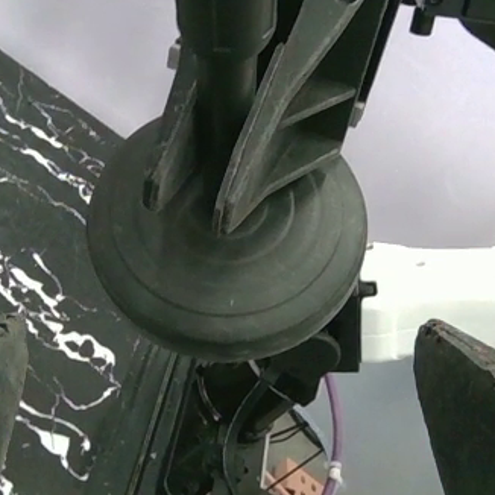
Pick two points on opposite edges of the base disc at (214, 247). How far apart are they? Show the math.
Physical span: about 10.2 cm
Edges: (88, 220), (357, 278)
Apparent span = sqrt((357 - 88)^2 + (278 - 220)^2) = 275 px
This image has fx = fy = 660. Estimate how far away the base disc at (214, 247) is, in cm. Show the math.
Depth = focal length * physical span / apparent span = 660 * 10.2 / 275 = 24.5 cm
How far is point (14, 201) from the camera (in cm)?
48.8
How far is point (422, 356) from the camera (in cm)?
14.4
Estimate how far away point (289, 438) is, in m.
0.499
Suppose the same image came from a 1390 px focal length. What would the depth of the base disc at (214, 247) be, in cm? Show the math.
Depth = focal length * physical span / apparent span = 1390 * 10.2 / 275 = 51.6 cm
